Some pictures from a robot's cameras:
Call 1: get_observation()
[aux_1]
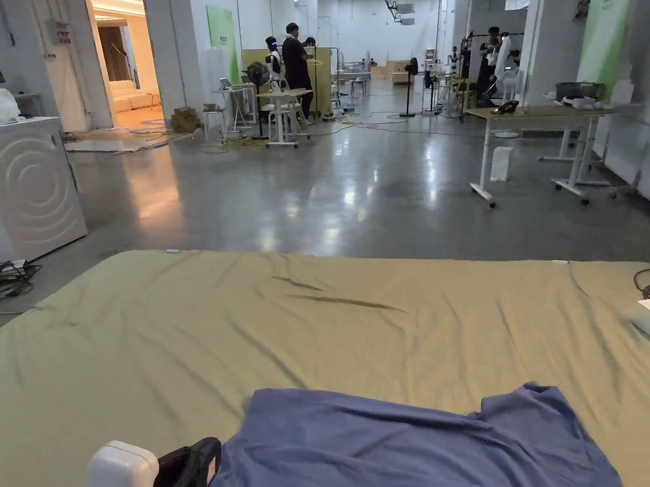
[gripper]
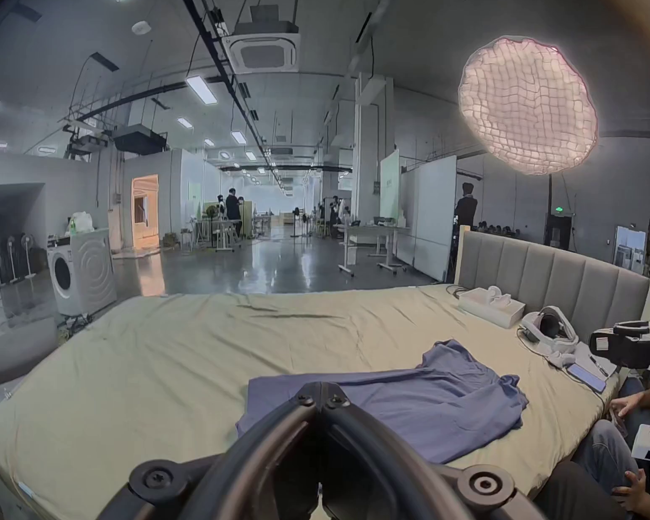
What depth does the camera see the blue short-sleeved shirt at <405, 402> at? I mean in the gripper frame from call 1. Looks like 44.7 cm.
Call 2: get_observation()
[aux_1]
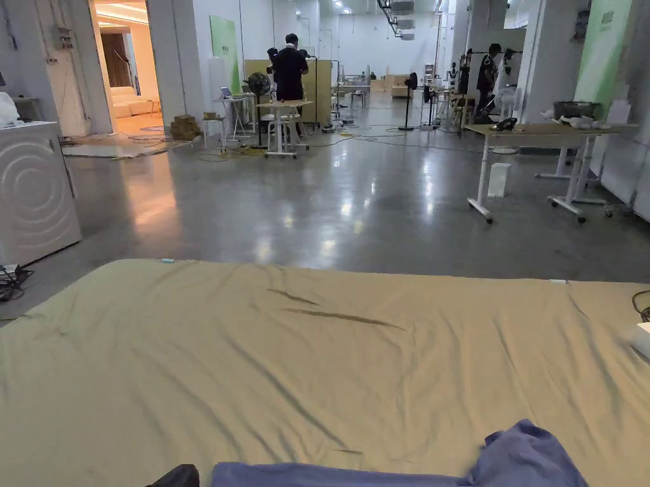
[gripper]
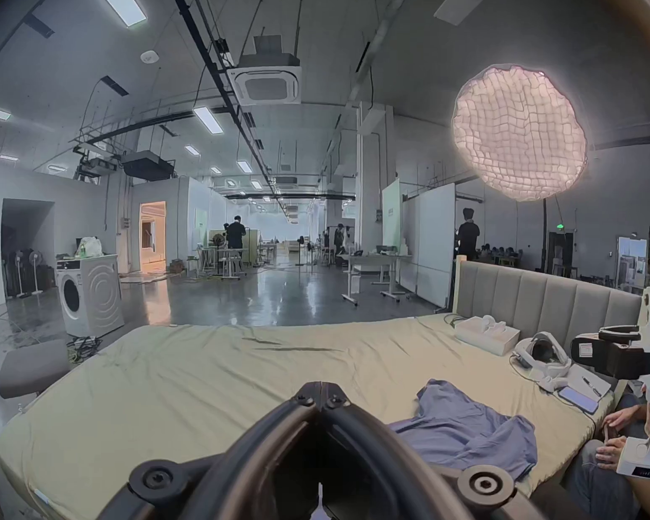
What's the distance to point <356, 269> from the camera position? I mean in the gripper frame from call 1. It's roughly 392.6 cm from the lens.
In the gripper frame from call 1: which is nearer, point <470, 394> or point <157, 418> Closer: point <157, 418>
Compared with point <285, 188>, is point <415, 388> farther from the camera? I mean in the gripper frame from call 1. No.
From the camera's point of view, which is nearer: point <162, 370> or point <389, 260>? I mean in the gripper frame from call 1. Should be point <162, 370>.
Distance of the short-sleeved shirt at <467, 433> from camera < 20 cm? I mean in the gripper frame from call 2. No.
